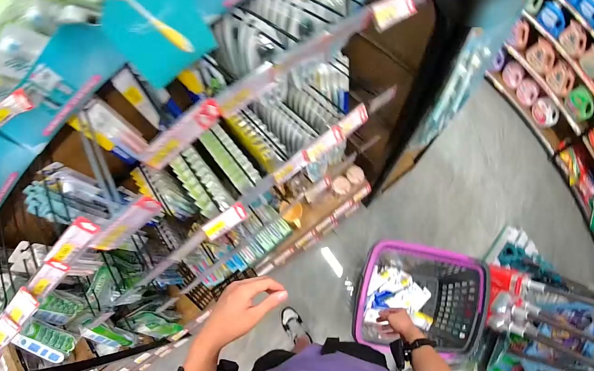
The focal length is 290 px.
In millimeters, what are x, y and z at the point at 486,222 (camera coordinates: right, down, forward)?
(1284, 193, 1594)

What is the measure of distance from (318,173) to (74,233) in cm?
65.7

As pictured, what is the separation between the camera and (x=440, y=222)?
158.4cm

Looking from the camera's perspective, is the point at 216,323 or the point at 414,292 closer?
the point at 216,323

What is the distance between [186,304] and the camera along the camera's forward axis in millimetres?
1091

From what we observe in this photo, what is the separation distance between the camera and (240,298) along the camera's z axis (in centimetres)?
38.4

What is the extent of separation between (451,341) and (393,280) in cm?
46.7

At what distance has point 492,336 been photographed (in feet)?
4.11

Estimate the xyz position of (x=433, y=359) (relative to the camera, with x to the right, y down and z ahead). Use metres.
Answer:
(0.296, 0.343, 0.460)

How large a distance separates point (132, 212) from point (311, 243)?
1.25 meters

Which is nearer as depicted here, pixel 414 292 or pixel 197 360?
pixel 197 360

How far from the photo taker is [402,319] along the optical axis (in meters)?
0.64

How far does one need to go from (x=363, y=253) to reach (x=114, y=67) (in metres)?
1.43

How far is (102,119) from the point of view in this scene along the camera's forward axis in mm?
421

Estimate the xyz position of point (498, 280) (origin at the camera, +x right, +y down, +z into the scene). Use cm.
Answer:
(108.9, 44.6, 117.3)

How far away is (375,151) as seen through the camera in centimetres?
107.9

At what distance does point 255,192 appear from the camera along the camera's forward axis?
632 millimetres

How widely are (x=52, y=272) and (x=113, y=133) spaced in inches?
12.25

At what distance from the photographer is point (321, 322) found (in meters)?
1.39

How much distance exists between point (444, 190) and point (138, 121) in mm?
1711
